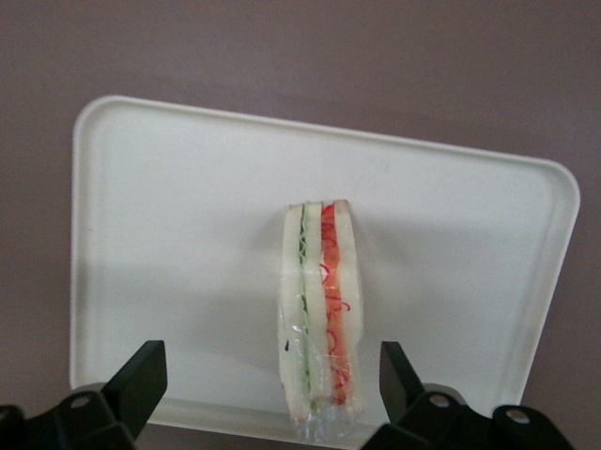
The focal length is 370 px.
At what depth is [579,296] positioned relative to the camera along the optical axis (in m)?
0.292

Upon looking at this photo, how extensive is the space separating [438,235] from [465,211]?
0.090 feet

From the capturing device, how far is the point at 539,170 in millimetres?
272

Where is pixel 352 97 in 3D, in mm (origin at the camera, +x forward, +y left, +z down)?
(264, -36, -97)

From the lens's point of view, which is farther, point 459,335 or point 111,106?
point 459,335

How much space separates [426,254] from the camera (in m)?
0.285

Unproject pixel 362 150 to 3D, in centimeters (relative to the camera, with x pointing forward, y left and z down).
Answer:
(27.0, -4.4, -5.9)

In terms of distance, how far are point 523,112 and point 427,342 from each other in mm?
192

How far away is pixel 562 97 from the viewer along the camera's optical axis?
26.2 cm

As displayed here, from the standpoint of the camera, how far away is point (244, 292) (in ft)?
0.965

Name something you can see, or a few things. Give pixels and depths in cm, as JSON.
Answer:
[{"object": "sandwich", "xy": [319, 320], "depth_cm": 21.6}, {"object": "tray", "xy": [169, 244], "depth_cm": 28.7}]

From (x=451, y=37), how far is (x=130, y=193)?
262 millimetres

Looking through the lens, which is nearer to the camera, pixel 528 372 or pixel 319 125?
pixel 319 125

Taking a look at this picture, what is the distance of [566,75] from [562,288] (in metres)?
0.162

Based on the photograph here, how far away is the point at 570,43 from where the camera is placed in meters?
0.255

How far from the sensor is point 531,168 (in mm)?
272

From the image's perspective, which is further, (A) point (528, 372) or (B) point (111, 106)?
(A) point (528, 372)

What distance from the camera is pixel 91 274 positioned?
0.959 feet
